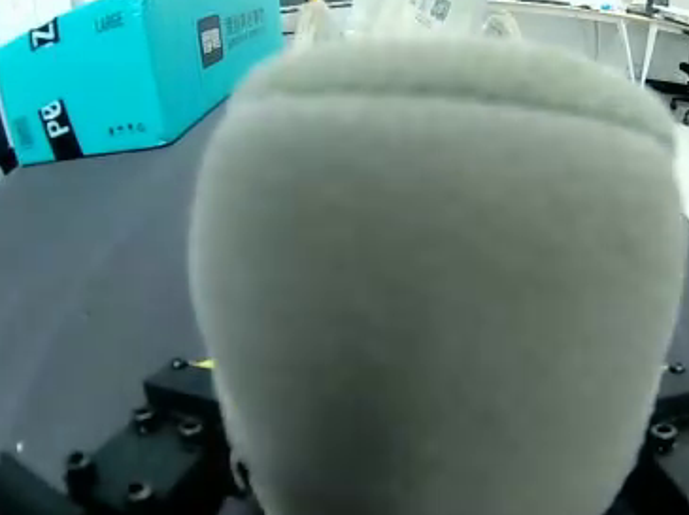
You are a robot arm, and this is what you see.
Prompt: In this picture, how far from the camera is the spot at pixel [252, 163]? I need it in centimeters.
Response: 5 cm

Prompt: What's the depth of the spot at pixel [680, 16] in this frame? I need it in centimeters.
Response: 178 cm

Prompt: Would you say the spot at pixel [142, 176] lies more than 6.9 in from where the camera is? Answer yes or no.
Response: yes

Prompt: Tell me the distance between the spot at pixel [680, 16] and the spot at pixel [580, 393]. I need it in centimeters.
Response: 353 cm

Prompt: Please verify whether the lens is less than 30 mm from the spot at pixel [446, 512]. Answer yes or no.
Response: no

